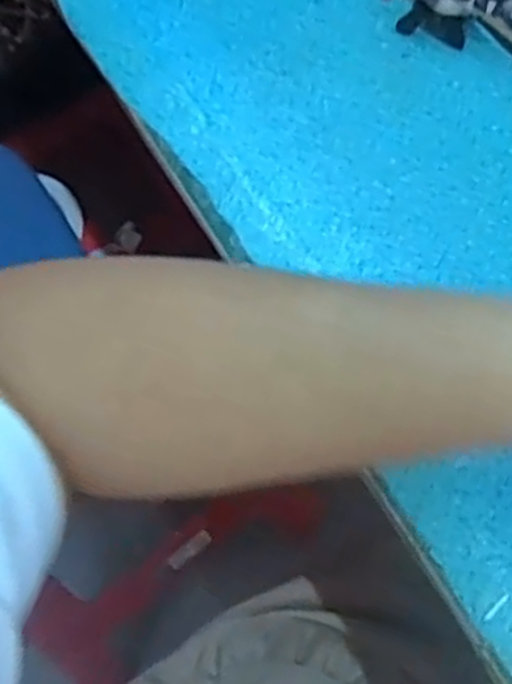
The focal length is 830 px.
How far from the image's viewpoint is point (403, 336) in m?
0.252

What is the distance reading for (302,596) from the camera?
0.523 m

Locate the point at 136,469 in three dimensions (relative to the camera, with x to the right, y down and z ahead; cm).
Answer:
(-3.8, 4.3, 28.5)

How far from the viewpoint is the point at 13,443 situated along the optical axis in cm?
25.6

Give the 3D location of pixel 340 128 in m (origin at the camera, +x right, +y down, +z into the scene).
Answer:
(0.045, -0.111, 0.430)

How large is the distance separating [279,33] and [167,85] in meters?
0.069

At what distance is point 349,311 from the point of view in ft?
0.828

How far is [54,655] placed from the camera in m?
0.862

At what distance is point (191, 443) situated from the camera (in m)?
0.279

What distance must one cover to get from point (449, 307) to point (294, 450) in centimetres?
7.2

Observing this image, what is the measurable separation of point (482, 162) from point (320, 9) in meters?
0.141

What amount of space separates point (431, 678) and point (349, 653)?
0.051 metres

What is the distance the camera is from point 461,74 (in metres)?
0.427

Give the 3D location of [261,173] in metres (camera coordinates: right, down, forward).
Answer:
(0.004, -0.086, 0.427)

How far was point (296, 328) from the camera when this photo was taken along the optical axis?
0.835 feet

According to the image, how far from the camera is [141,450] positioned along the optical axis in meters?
0.280
